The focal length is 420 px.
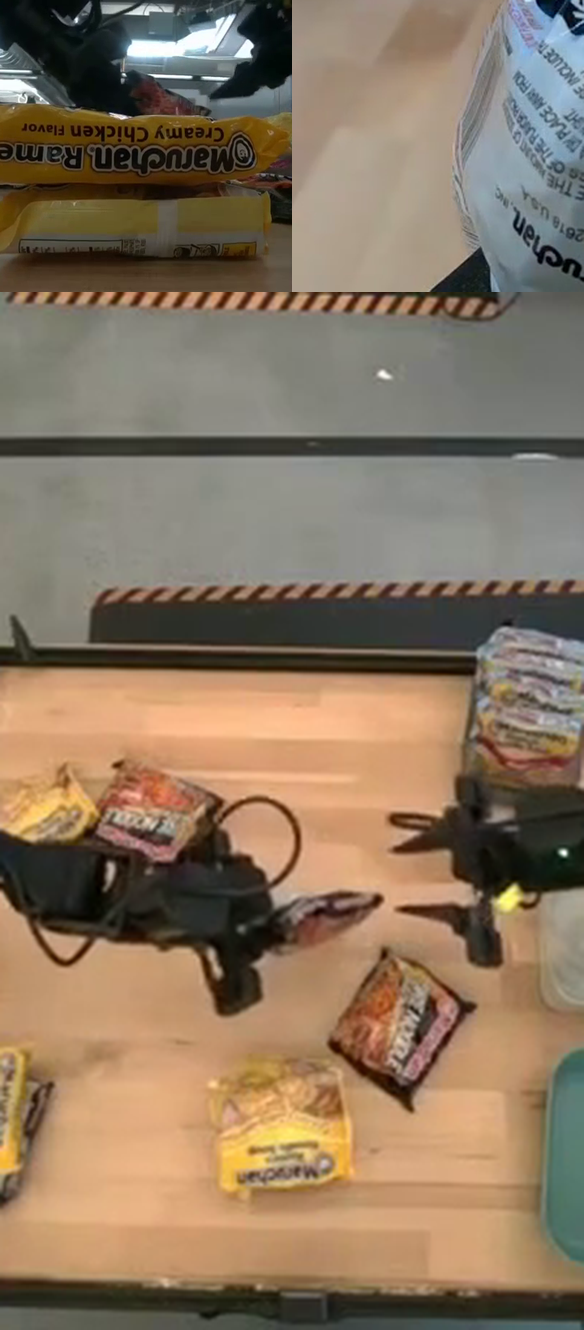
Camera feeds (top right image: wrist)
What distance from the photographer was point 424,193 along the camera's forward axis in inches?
9.17

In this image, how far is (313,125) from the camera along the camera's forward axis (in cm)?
26.9

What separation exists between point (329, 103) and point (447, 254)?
0.410 feet

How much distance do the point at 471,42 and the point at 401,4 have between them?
65mm

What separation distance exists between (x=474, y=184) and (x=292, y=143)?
0.649 feet

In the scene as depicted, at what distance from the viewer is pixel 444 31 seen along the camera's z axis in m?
0.306

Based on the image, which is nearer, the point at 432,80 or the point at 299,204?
the point at 299,204

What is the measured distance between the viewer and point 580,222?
0.201ft

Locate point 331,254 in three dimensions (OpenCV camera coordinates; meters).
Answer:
(-0.052, 0.055, 0.219)

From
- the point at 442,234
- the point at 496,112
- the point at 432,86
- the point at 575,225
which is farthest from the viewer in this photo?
the point at 432,86

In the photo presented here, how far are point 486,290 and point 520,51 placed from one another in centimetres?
4.4

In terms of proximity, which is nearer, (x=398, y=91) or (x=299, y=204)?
(x=299, y=204)

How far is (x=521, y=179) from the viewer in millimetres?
70

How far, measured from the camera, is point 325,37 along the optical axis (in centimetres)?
31.3

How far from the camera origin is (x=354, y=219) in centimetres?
22.9

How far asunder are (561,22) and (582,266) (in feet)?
0.140

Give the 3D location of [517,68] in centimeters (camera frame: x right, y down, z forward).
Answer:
(1.5, -1.4, 7.8)

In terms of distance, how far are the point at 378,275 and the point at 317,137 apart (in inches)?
3.75

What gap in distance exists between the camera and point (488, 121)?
86 mm

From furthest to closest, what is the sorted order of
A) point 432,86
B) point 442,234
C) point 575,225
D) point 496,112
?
point 432,86 > point 442,234 > point 496,112 > point 575,225

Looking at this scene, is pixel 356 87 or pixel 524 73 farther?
pixel 356 87

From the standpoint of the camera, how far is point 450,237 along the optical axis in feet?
0.709

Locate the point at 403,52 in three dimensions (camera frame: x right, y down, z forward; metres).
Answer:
(-0.021, -0.062, 0.297)
